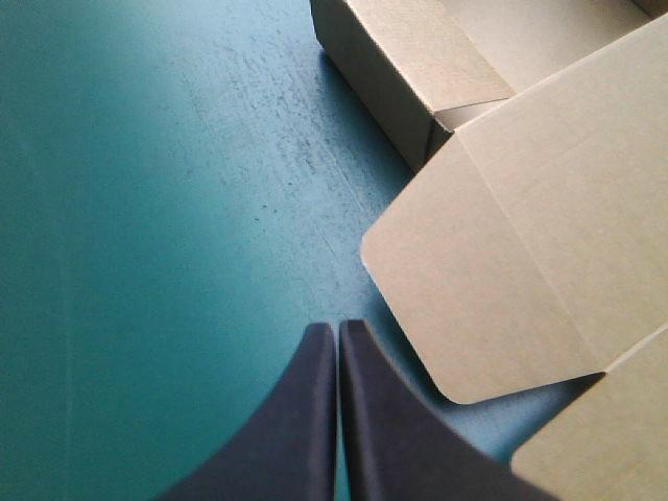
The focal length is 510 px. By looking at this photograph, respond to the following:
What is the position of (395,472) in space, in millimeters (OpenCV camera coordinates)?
(8, 30, 63)

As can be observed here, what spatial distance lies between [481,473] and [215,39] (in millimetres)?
528

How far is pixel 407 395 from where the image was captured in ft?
0.276

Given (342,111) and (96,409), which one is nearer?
(96,409)

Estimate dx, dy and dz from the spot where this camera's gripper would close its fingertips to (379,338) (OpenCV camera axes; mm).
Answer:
(36, 54, 267)

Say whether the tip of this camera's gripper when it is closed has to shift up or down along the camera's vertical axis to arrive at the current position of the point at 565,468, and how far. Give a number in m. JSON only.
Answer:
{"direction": "down", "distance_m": 0.126}

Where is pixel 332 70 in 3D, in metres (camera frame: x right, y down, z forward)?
(0.002, -0.148, 0.496)

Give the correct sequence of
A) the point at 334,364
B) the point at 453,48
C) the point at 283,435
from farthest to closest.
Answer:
the point at 453,48 > the point at 334,364 > the point at 283,435

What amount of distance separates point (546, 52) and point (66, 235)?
0.458m

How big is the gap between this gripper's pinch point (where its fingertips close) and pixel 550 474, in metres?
0.289

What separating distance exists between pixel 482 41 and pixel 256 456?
496mm

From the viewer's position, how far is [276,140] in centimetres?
46.8

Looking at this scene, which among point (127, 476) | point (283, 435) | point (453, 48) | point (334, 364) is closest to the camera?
point (283, 435)

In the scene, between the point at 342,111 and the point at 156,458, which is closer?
the point at 156,458

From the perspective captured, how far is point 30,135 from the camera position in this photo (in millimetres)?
493

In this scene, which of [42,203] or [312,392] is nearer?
[312,392]

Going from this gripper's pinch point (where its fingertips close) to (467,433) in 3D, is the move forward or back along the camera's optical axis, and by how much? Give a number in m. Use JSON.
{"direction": "forward", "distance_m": 0.236}

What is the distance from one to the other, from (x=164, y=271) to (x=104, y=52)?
0.839ft

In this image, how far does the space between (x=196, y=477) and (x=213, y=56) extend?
1.652 feet

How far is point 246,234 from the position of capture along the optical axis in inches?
17.01

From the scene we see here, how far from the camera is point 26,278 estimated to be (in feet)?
1.418

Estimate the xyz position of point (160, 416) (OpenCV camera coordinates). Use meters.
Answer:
(-0.123, 0.140, 0.378)

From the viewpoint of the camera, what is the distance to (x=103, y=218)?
1.476 feet

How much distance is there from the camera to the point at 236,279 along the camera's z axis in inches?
16.41

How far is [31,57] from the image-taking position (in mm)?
534

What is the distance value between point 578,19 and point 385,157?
0.764 ft

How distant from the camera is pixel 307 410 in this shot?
0.262 feet
